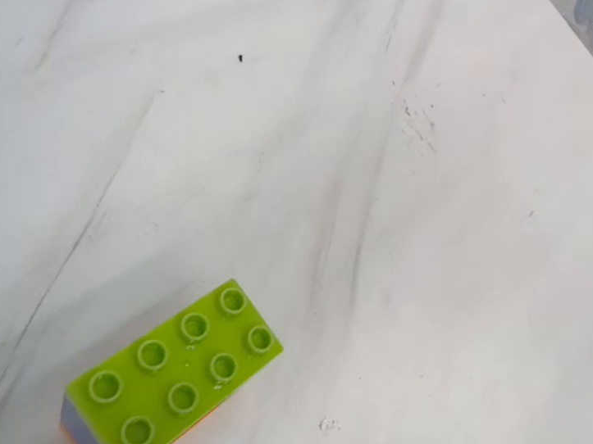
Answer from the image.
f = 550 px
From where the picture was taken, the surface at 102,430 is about 171 millimeters away.
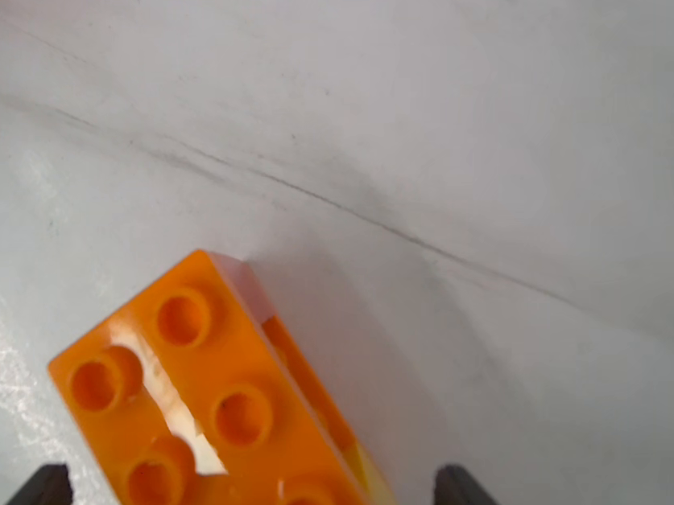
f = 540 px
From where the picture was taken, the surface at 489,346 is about 145 millimeters away.
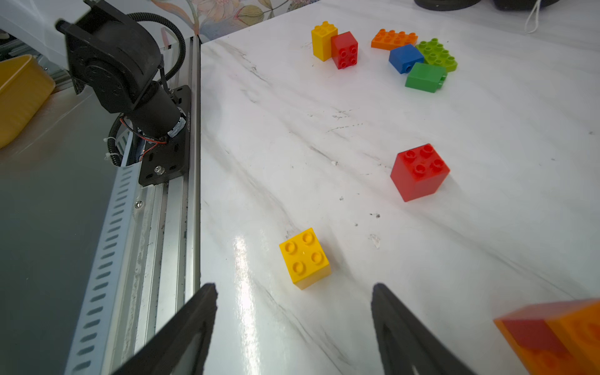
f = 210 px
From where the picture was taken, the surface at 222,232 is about 235 millimeters away.
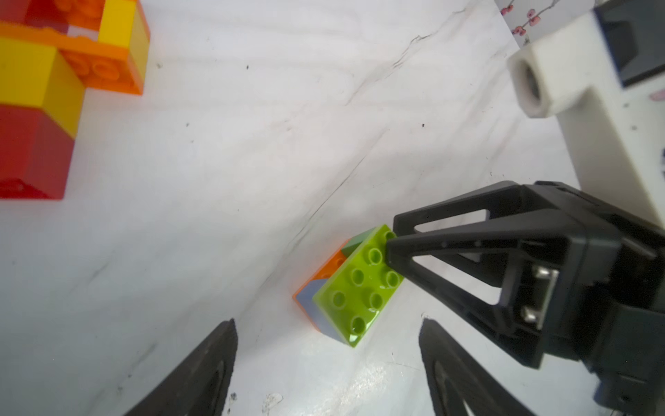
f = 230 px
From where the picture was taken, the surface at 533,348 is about 98 millimeters away.
